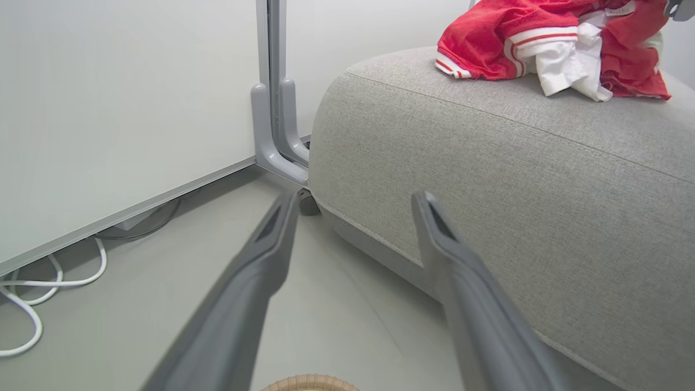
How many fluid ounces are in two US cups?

16 fluid ounces

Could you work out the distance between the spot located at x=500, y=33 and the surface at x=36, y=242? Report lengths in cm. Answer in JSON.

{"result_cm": 68.0}

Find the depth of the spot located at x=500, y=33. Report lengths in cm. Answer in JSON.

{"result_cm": 31.4}

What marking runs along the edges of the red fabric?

The red fabric has white stripes along its edges.

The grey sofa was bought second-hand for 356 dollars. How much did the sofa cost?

356 dollars

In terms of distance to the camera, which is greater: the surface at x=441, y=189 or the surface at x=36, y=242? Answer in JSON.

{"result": "surface at x=36, y=242"}

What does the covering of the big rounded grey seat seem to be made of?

Woven fabric

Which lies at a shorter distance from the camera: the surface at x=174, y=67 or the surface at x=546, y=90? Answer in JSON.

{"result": "surface at x=546, y=90"}

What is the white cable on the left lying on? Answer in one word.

Floor

